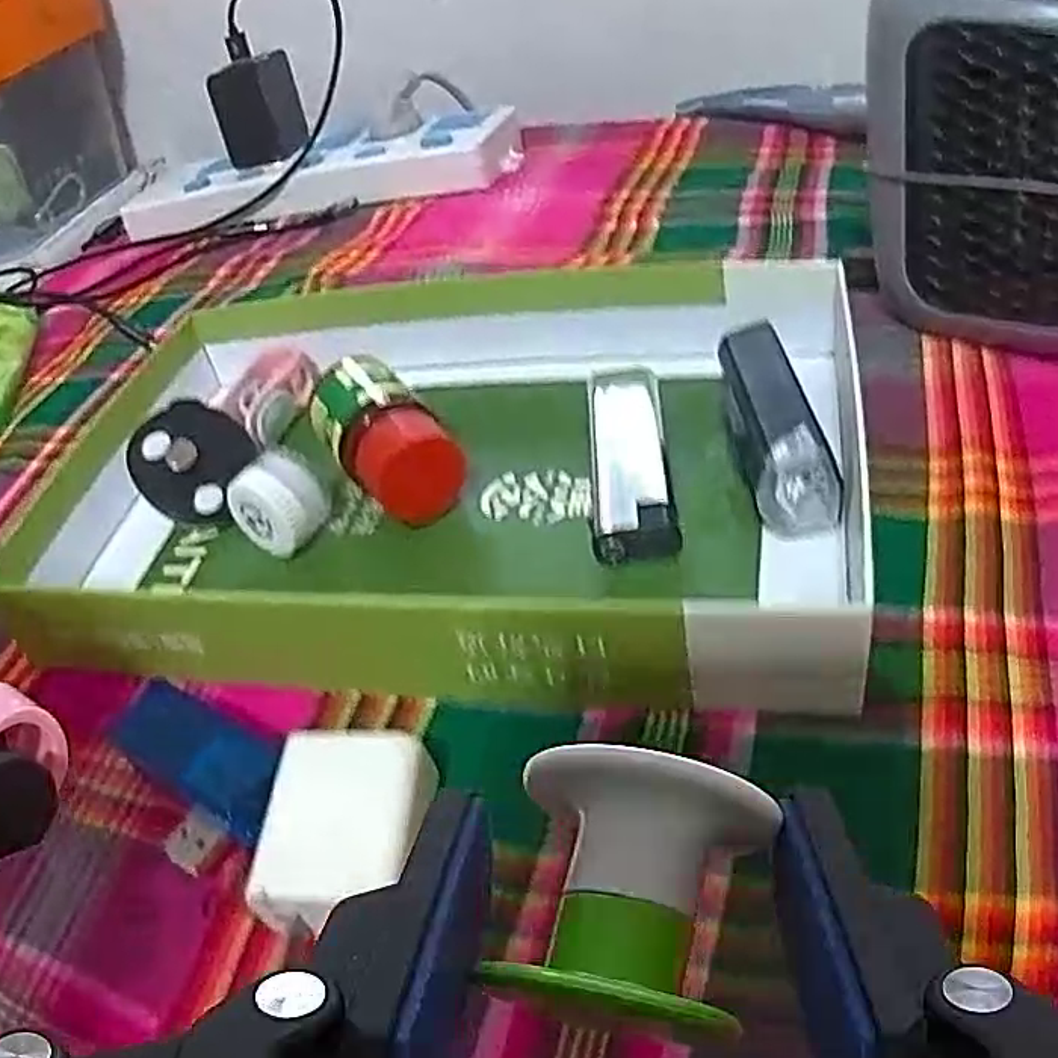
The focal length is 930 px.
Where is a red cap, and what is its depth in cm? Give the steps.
Location: (404, 458)
Opposite edges: (367, 421), (451, 506)
Size in the image = sqrt((451 - 367)**2 + (506 - 421)**2) = 120 px
Actual size ~ 3.4 cm
Depth = focal length * actual size / size in the image = 930 * 3.4 / 120 = 26.4 cm
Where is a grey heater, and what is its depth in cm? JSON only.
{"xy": [1051, 103], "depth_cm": 22.5}
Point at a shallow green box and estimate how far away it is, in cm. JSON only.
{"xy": [472, 641], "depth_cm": 19.9}
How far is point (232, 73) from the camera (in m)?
0.45
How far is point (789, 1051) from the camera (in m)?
0.15
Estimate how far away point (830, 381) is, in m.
0.29
